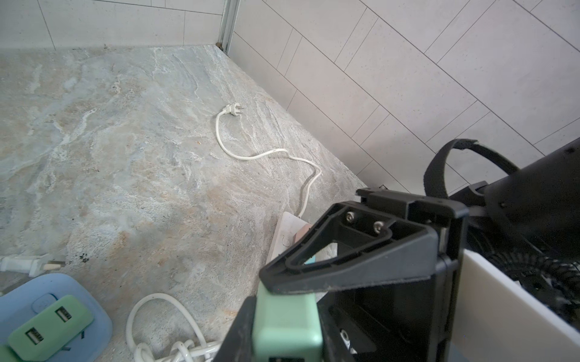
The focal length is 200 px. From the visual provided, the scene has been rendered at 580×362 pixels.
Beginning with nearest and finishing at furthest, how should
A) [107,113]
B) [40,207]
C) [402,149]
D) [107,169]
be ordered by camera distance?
[40,207]
[107,169]
[107,113]
[402,149]

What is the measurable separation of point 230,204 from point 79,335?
241mm

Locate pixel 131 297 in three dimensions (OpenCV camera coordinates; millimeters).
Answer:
(-187, 123, 255)

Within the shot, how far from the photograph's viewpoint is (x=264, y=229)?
0.391m

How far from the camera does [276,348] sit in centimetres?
7.0

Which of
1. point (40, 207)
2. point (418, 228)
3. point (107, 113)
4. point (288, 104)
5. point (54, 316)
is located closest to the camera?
point (418, 228)

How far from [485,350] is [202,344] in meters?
0.270

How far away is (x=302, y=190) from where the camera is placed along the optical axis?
497 millimetres

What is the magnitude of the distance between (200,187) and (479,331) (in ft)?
1.247

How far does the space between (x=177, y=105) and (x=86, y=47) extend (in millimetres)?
235

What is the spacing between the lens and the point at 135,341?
9.26 inches

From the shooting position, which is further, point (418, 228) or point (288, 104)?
point (288, 104)

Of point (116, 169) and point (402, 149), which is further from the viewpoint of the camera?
point (402, 149)

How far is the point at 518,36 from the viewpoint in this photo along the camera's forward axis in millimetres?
407

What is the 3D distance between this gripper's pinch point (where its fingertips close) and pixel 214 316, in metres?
0.236

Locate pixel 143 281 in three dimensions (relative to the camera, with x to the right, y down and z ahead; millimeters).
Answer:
(-181, 110, 268)

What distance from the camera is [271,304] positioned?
82mm

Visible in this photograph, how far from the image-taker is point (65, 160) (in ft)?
0.997

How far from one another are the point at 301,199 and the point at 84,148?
40.5 cm

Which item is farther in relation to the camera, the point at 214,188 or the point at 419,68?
the point at 419,68

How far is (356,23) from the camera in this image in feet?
1.721

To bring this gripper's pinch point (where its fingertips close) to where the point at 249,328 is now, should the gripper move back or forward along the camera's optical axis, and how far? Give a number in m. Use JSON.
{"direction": "back", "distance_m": 0.022}

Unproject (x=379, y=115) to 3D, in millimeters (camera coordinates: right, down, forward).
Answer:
(293, -211, 593)

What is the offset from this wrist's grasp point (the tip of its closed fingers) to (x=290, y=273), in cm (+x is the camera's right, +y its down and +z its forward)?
(0.6, -1.5, 0.1)

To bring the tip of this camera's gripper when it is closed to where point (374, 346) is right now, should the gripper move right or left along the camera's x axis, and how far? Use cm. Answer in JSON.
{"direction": "right", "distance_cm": 5.5}

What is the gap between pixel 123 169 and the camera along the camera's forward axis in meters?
0.334

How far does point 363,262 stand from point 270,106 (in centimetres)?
62.1
